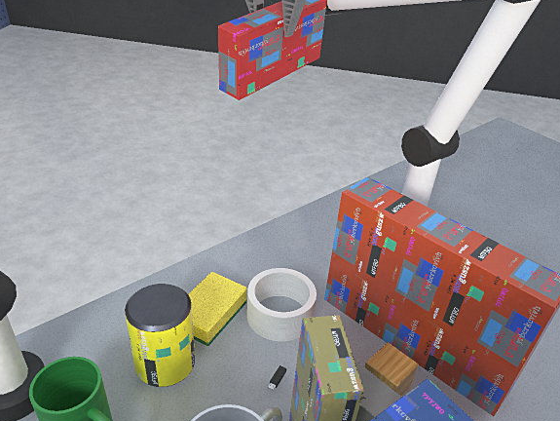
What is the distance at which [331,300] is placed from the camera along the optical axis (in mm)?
740

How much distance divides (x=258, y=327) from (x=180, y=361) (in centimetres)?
12.4

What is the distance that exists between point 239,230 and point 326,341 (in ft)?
4.955

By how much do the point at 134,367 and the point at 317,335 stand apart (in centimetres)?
27.8

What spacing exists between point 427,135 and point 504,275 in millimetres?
295

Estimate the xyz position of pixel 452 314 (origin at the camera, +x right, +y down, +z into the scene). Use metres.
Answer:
(0.203, 0.122, 0.591)

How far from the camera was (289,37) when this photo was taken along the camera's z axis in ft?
2.436

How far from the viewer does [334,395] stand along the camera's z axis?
425mm

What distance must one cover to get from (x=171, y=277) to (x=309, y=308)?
228 millimetres

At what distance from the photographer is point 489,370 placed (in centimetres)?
58.5

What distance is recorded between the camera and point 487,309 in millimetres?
553

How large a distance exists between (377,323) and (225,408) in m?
0.273

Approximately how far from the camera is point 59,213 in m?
1.976

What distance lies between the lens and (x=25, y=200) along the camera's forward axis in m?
2.032

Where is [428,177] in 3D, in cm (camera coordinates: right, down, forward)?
(23.8, -5.2, 81.3)

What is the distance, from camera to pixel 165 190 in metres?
2.147

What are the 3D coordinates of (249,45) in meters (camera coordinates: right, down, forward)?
(-0.040, -0.219, 0.683)

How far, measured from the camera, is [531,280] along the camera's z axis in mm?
526
